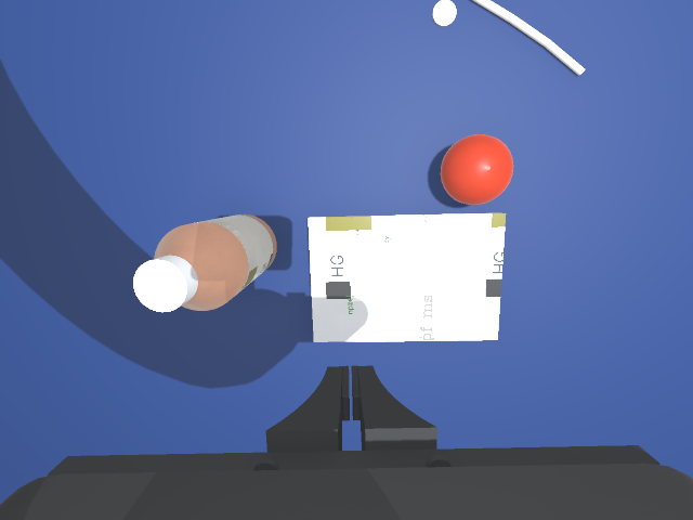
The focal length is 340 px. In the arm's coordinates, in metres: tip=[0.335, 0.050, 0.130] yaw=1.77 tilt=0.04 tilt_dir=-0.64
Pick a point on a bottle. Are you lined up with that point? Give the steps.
Bottle: pixel (205, 263)
Going straight down, the gripper lands at: (354, 264)
Error right in the image ≈ -0.090 m
Error up in the image ≈ 0.025 m
Image right, in the arm's axes = (cos(yaw), sin(yaw)) = (cos(1.77), sin(1.77)) = (-0.198, 0.980)
Image up, in the arm's axes = (-sin(yaw), cos(yaw)) = (-0.980, -0.198)
Move = error right · image right + error up · image up = -0.090 · (-0.198, 0.980) + 0.025 · (-0.980, -0.198) = (-0.007, -0.093) m
Target = tip + move = (0.335, 0.050) + (-0.007, -0.093) = (0.328, -0.043) m
Length of the move = √((-0.007)² + (-0.093)²) = 0.093 m
Lined up (within 0.02 m)? 0.093 ≥ 0.02, so no
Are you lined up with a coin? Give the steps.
Coin: pixel (444, 13)
Going straight down, the gripper lands at: (354, 264)
Error right in the image ≈ 0.078 m
Error up in the image ≈ 0.212 m
Image right, in the arm's axes = (cos(yaw), sin(yaw)) = (cos(1.77), sin(1.77)) = (-0.198, 0.980)
Image up, in the arm's axes = (-sin(yaw), cos(yaw)) = (-0.980, -0.198)
Move = error right · image right + error up · image up = 0.078 · (-0.198, 0.980) + 0.212 · (-0.980, -0.198) = (-0.223, 0.034) m
Target = tip + move = (0.335, 0.050) + (-0.223, 0.034) = (0.112, 0.084) m
Length of the move = √((-0.223)² + 0.034²) = 0.226 m
Lined up (within 0.02 m)? 0.226 ≥ 0.02, so no
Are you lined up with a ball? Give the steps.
Ball: pixel (476, 169)
Going straight down, the gripper lands at: (354, 264)
Error right in the image ≈ 0.094 m
Error up in the image ≈ 0.081 m
Image right, in the arm's axes = (cos(yaw), sin(yaw)) = (cos(1.77), sin(1.77)) = (-0.198, 0.980)
Image up, in the arm's axes = (-sin(yaw), cos(yaw)) = (-0.980, -0.198)
Move = error right · image right + error up · image up = 0.094 · (-0.198, 0.980) + 0.081 · (-0.980, -0.198) = (-0.098, 0.076) m
Target = tip + move = (0.335, 0.050) + (-0.098, 0.076) = (0.237, 0.126) m
Length of the move = √((-0.098)² + 0.076²) = 0.124 m
Lined up (within 0.02 m)? 0.124 ≥ 0.02, so no
